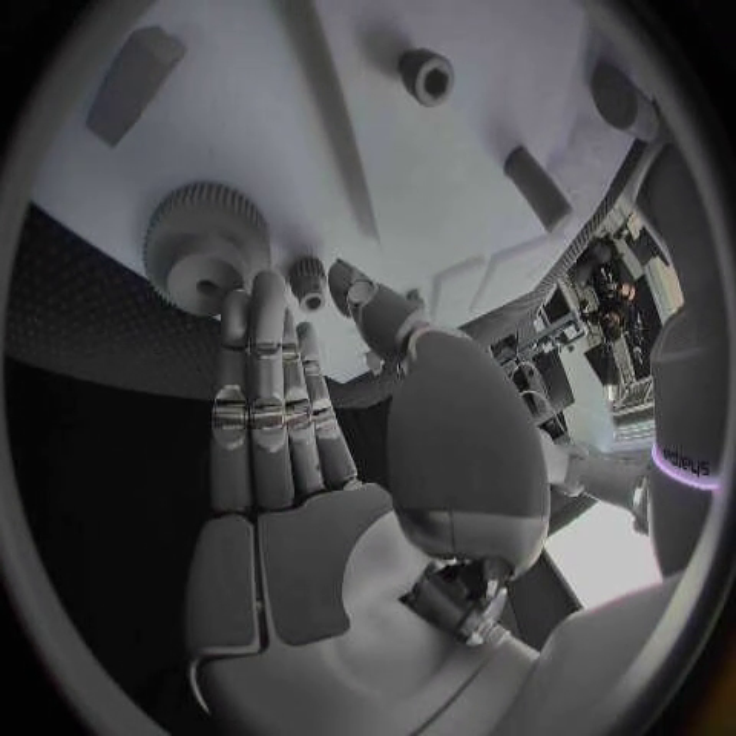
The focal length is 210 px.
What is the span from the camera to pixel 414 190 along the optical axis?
8.3 cm

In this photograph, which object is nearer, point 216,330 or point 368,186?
point 368,186

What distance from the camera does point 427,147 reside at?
0.065 metres

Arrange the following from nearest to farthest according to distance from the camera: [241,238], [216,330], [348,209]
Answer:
[241,238], [348,209], [216,330]

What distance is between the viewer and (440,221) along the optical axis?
11.0 cm

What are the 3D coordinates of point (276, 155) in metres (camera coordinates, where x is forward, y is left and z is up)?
(0.060, 0.033, 0.066)

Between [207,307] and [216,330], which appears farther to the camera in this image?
[216,330]

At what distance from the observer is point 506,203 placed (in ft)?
0.343

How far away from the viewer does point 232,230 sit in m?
0.063

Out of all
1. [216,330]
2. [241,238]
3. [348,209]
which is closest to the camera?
[241,238]

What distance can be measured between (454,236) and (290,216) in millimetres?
111

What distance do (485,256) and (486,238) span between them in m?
0.025

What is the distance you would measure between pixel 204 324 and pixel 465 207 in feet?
0.608

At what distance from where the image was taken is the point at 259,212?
7.6cm

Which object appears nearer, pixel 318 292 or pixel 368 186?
pixel 368 186

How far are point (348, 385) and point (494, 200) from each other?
1.107 feet

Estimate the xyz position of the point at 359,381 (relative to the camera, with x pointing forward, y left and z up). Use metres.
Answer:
(0.396, 0.006, -0.019)

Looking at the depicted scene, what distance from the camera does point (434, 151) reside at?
67mm

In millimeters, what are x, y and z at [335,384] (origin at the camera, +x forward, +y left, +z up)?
(355, 48, -22)

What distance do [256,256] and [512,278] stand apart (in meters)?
0.277

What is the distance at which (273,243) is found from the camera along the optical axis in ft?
0.307

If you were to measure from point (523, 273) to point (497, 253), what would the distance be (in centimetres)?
9.4

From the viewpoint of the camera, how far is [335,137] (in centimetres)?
6.1
